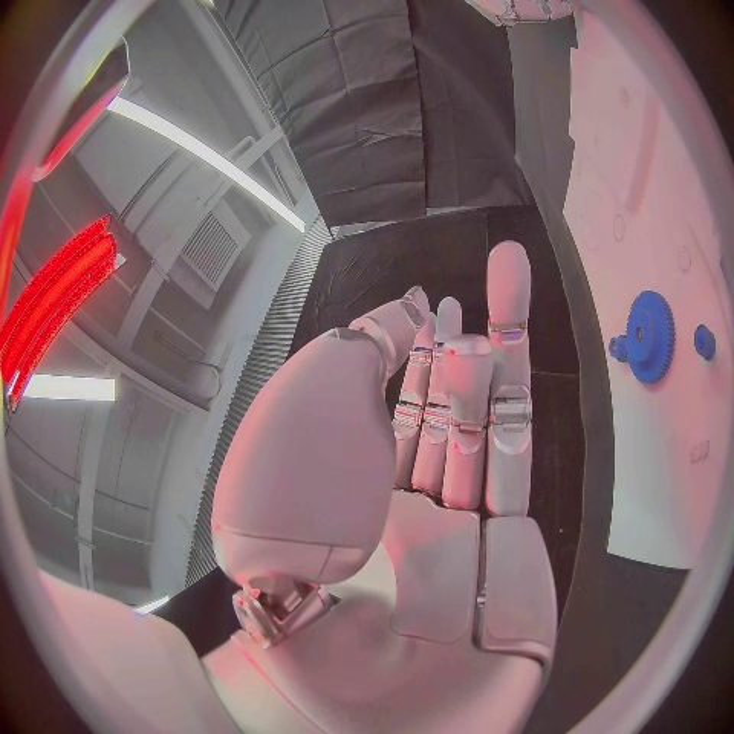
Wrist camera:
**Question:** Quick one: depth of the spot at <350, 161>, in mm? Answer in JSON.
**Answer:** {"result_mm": 921}

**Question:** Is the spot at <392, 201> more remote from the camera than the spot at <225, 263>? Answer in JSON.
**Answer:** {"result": false}

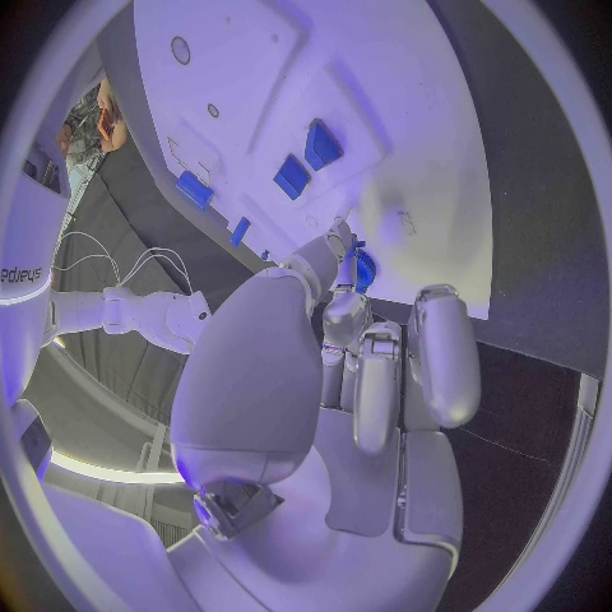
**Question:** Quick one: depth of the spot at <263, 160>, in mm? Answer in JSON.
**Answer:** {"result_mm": 138}

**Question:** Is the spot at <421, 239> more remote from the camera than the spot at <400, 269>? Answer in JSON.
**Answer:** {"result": false}

